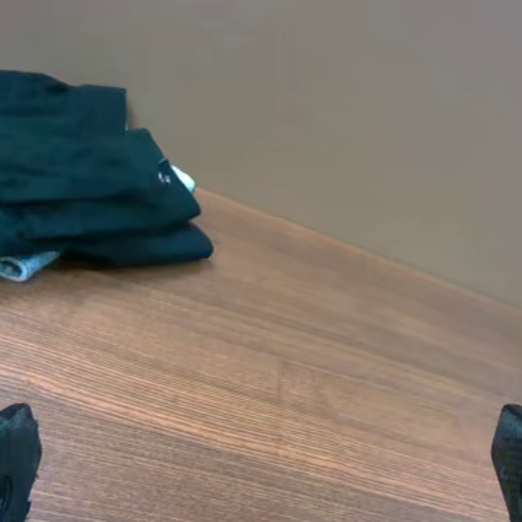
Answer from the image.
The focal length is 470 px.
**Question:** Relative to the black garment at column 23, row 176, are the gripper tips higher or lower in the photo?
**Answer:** Lower.

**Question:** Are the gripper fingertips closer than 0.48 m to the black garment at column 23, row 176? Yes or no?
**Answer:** Yes.

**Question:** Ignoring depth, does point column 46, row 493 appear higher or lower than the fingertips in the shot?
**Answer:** Lower.

